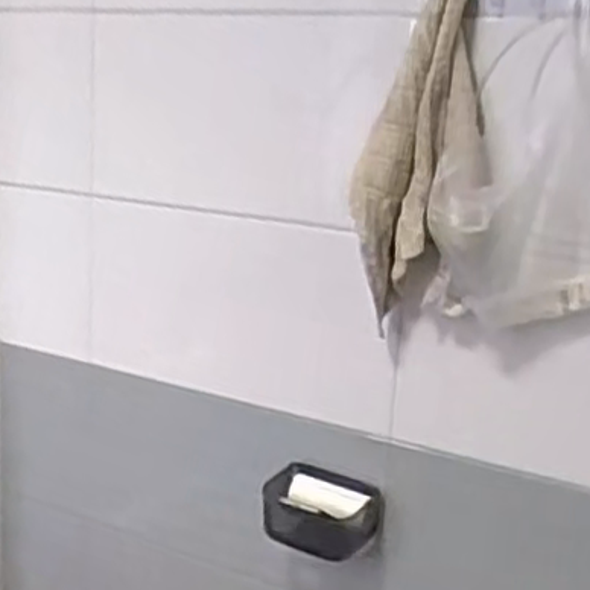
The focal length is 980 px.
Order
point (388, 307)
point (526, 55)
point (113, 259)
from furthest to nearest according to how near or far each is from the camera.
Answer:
1. point (113, 259)
2. point (388, 307)
3. point (526, 55)

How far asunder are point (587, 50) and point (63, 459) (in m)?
1.052

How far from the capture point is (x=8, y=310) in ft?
5.486

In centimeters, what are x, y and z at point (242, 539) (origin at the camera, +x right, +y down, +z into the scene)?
(-8.2, 38.3, 152.6)

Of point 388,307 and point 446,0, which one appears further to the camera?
point 388,307

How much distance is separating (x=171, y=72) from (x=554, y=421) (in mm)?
750

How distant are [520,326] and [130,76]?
2.303 ft

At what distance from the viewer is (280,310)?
5.250 feet

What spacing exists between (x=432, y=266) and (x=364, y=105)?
0.382 metres

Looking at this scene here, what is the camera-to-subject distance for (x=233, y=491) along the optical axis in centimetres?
153.9

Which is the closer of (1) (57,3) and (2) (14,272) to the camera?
(1) (57,3)

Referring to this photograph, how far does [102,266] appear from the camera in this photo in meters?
1.625

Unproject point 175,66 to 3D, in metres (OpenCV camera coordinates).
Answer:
(-0.176, -0.337, 1.462)

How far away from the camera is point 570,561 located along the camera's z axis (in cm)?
126.9

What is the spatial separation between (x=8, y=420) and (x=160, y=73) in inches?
25.23

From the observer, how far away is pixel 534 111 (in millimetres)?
1151

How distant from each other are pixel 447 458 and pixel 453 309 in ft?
0.698

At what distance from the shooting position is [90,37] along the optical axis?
142.5cm

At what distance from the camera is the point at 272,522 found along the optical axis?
52.88 inches

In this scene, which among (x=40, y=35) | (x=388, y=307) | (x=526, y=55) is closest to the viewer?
(x=526, y=55)

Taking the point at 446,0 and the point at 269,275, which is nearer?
the point at 446,0

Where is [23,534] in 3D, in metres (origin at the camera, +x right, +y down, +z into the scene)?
(-0.477, 0.422, 1.713)

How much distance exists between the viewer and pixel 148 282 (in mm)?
1635
